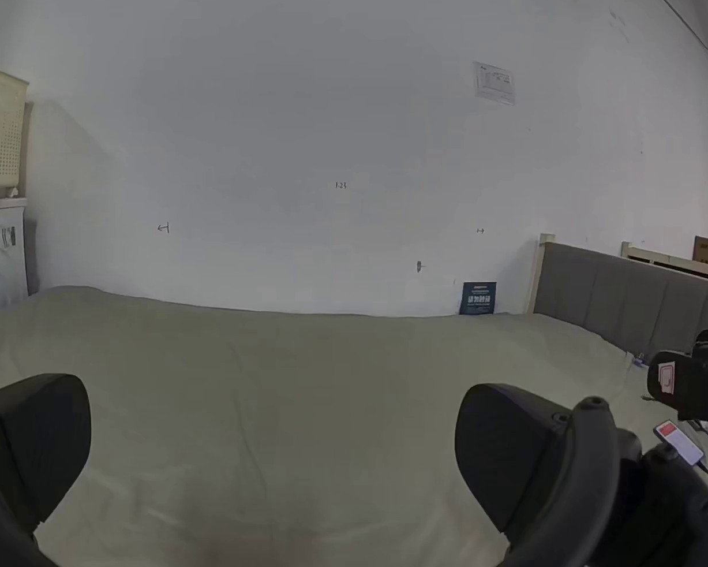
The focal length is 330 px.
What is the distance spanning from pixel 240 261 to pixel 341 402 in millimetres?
683

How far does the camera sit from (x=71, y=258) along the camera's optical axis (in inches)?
37.75

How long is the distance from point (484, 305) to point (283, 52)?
1303mm

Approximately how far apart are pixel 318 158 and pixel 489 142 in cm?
72.3

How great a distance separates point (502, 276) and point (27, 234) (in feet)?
6.799

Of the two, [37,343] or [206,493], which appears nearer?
[206,493]

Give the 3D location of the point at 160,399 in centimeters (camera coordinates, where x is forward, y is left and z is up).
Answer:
(52.4, 34.8, -23.6)

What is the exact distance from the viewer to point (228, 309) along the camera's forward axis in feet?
3.583

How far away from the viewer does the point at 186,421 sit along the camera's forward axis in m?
0.492

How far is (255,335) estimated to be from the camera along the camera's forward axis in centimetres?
90.5

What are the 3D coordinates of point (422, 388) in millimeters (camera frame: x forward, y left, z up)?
(738, -164, -243)

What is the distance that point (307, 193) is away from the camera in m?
1.110

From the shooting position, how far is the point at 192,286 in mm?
1101

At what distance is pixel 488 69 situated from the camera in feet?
3.762

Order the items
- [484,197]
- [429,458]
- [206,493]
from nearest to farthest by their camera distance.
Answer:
[206,493]
[429,458]
[484,197]

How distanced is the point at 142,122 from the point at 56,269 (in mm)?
723

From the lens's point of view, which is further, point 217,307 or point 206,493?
point 217,307

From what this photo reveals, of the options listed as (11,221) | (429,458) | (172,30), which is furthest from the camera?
(172,30)

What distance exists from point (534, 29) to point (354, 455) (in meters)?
1.852

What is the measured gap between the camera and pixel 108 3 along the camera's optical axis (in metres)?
0.703

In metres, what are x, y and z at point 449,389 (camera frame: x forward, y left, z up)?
(0.740, -0.230, -0.249)

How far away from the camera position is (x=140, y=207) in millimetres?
983
